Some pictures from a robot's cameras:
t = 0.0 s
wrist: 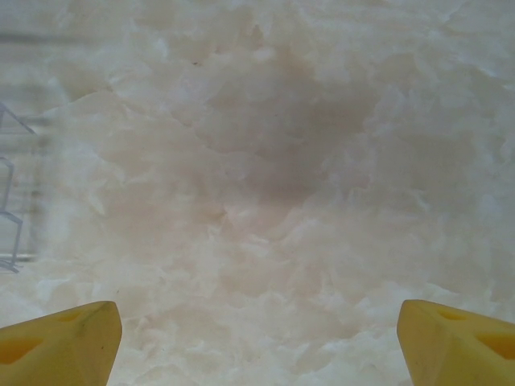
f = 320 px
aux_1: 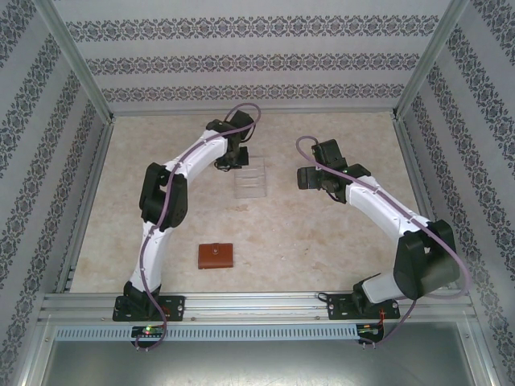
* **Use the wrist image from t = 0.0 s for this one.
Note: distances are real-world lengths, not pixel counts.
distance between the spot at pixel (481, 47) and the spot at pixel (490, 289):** 0.188 metres
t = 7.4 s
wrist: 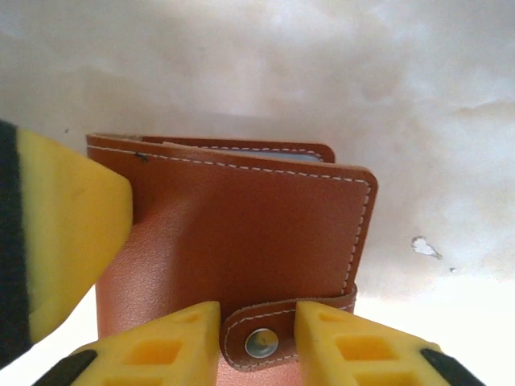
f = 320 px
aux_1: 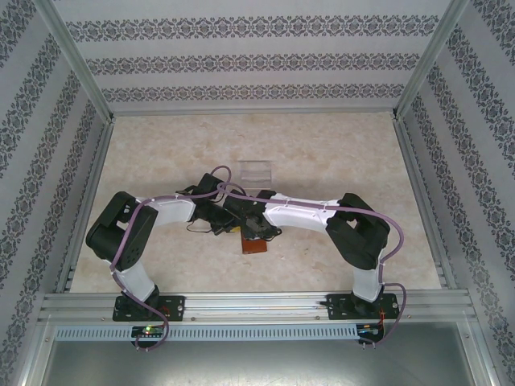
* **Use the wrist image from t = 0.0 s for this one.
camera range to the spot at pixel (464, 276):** 0.218 metres
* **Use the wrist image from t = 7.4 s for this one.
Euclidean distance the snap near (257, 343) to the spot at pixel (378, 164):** 0.064 metres
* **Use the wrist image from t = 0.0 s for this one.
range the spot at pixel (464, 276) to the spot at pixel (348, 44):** 0.193 metres
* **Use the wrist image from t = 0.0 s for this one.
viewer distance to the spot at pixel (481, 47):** 0.251 metres
